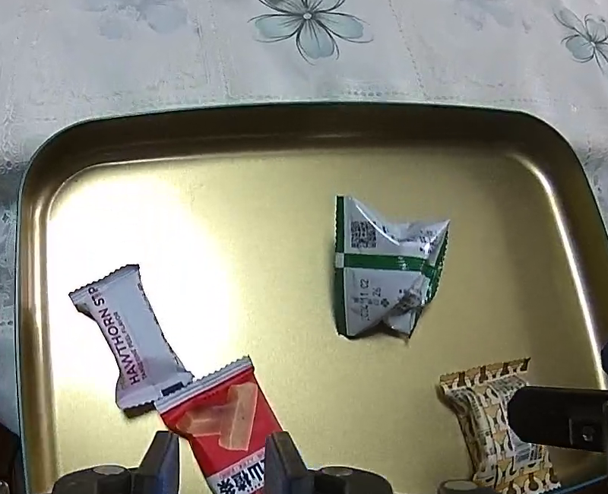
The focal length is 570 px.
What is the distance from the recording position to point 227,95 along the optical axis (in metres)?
0.318

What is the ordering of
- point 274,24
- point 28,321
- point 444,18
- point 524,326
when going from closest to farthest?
point 28,321 < point 524,326 < point 274,24 < point 444,18

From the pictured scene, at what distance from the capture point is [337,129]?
0.303 meters

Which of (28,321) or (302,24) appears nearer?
(28,321)

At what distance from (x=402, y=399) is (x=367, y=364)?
25mm

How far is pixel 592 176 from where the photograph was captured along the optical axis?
374 millimetres

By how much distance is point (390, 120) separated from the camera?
12.02 inches

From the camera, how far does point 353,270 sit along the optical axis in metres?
0.263

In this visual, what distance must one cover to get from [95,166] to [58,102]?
2.19 inches

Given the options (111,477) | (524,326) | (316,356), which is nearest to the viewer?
(111,477)

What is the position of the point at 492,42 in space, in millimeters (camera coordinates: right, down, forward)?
(140, -150, 382)

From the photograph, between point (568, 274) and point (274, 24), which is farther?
point (274, 24)

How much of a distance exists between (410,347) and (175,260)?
0.124m

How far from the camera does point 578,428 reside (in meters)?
0.152

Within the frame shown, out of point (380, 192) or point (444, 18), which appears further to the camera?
point (444, 18)

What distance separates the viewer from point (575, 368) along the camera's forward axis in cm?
29.2

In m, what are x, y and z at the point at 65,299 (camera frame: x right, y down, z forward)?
(-0.112, 0.024, 0.251)

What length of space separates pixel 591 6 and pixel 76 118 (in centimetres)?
44.2

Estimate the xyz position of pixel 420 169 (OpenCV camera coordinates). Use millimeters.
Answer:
(67, -44, 318)

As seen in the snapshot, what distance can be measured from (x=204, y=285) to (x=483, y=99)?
224mm

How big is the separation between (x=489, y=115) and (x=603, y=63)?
0.191 metres

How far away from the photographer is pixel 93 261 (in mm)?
261

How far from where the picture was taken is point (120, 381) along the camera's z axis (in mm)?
233
